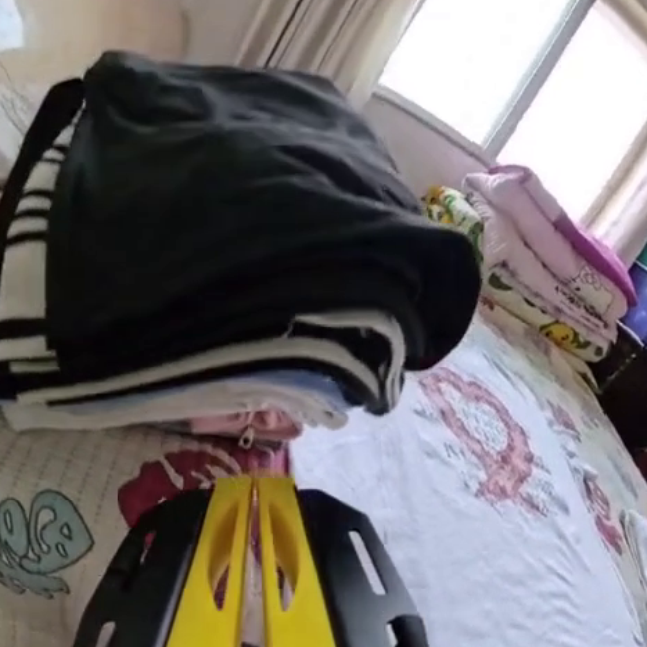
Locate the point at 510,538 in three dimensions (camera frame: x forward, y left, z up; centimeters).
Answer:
(61.0, -36.5, -35.9)

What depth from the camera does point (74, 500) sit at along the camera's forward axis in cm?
29.6

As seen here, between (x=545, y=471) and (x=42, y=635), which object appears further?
(x=545, y=471)

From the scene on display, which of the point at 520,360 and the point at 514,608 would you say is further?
the point at 520,360

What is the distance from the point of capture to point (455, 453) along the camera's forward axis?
0.736 m

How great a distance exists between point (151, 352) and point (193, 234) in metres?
0.096

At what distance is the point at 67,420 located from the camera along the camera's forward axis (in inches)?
13.52

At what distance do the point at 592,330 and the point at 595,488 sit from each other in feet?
5.669

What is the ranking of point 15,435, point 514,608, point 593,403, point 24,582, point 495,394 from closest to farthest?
point 24,582
point 15,435
point 514,608
point 495,394
point 593,403

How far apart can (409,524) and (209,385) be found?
37.4cm

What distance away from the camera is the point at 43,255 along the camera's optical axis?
0.297 m

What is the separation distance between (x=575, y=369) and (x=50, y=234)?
3.180 meters

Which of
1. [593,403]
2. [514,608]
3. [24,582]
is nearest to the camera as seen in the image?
[24,582]

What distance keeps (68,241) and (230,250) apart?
0.149 meters

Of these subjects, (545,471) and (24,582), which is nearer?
(24,582)

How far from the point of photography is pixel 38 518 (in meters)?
0.267

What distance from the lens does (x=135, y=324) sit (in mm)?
278

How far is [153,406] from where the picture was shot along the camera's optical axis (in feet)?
1.170

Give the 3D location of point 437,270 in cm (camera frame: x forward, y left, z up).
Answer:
(33.9, -9.6, 4.8)

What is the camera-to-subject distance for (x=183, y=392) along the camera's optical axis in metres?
0.329

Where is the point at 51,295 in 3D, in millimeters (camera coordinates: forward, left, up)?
(279, 217, 39)

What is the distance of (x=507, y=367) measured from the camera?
1.485 meters

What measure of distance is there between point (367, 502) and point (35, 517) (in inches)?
16.78
